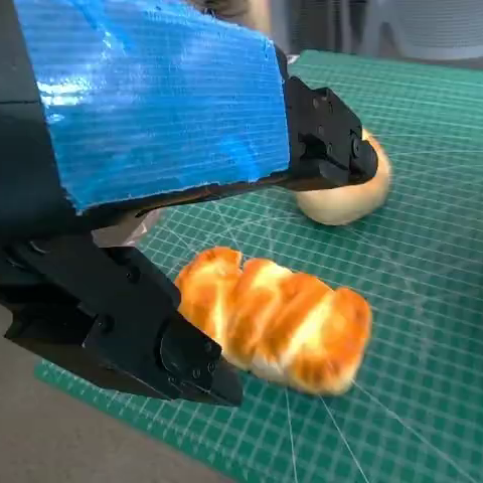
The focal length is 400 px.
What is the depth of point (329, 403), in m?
0.208
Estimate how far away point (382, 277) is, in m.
0.257
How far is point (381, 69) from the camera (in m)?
0.426
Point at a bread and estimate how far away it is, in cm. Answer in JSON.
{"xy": [284, 327], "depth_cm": 18.9}
